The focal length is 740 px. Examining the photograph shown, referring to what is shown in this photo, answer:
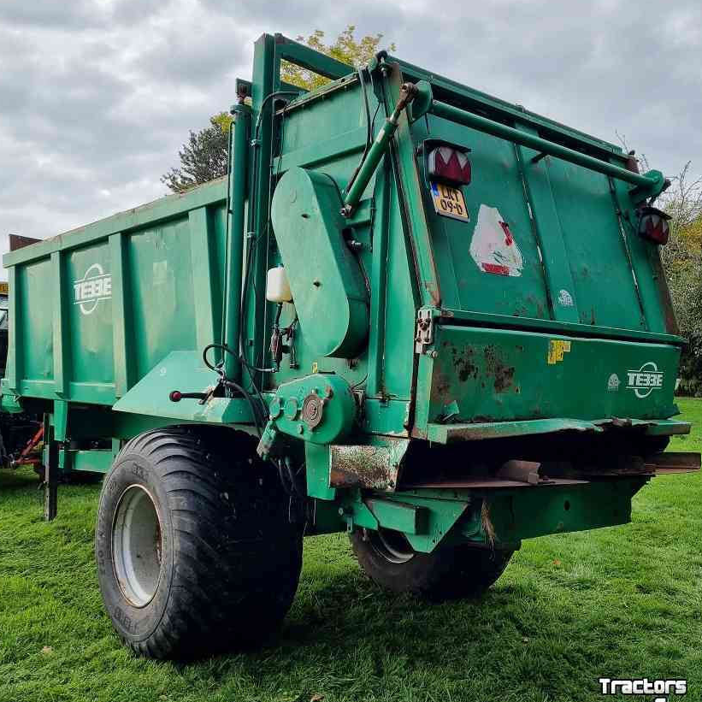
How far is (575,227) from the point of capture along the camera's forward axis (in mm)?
3891

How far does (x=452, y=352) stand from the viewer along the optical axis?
298 centimetres

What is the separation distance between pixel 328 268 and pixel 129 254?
2130mm

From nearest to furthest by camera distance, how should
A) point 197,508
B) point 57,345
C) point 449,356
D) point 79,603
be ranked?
point 449,356 < point 197,508 < point 79,603 < point 57,345

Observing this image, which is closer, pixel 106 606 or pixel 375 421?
pixel 375 421

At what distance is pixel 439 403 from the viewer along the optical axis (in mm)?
2949

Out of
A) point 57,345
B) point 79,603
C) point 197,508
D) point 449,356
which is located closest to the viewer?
point 449,356

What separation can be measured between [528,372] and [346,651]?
5.92ft

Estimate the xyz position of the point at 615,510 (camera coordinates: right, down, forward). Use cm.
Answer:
(131, 79, 366)

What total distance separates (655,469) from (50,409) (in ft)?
17.4

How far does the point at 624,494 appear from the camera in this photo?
12.1ft

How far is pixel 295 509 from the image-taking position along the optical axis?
12.1 ft

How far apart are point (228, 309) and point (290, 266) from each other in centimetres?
55

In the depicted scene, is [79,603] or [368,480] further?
[79,603]

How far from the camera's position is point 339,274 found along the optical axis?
320 centimetres

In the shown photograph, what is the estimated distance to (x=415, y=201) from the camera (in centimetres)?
308

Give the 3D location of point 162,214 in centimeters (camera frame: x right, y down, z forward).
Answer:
(-114, -83, 449)

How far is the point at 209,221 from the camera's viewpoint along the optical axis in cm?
414

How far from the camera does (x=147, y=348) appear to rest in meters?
4.72

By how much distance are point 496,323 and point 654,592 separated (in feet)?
9.61

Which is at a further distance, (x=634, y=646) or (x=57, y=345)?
(x=57, y=345)

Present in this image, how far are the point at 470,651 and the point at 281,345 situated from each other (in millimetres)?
1942

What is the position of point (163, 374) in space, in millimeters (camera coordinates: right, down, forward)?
(-1098, 136, 4344)
